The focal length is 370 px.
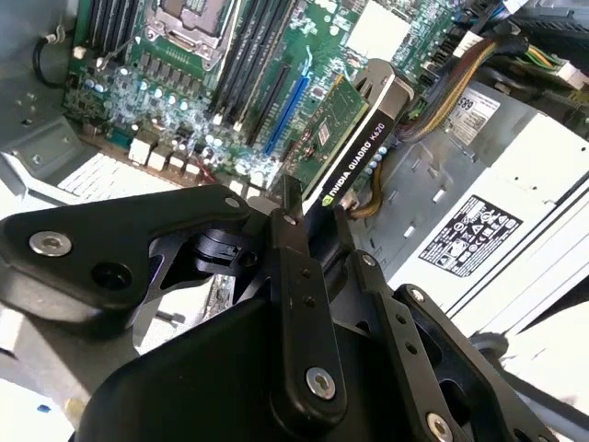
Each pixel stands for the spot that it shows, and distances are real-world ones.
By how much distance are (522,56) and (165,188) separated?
336 millimetres

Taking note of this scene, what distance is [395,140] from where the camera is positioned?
0.374 meters

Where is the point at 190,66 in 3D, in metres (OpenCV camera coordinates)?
(-0.099, -0.148, 0.350)

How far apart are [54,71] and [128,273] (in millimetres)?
352

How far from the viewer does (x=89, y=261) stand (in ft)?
0.222

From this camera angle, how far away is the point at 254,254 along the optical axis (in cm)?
11.5

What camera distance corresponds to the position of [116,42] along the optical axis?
0.337 metres

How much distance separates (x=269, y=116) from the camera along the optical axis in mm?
375

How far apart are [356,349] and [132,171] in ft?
1.094

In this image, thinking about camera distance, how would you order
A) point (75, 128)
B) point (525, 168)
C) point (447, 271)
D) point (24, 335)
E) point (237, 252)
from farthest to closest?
point (75, 128) > point (447, 271) > point (525, 168) > point (237, 252) > point (24, 335)

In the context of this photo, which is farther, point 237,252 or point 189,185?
point 189,185

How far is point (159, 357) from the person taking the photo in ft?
0.201

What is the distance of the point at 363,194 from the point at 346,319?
0.311 m

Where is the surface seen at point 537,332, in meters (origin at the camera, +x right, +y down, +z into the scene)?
(0.518, 0.239, 0.766)

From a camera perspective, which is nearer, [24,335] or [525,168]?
[24,335]

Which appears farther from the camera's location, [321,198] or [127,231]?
[321,198]

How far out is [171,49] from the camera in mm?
341

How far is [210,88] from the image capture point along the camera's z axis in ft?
1.183

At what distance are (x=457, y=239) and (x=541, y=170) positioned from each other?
0.241 feet

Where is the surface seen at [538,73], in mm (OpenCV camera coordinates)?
(204, -122, 299)

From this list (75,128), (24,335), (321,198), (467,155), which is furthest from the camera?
(75,128)

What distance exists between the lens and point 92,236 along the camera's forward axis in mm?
73

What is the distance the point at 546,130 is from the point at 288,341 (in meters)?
0.251
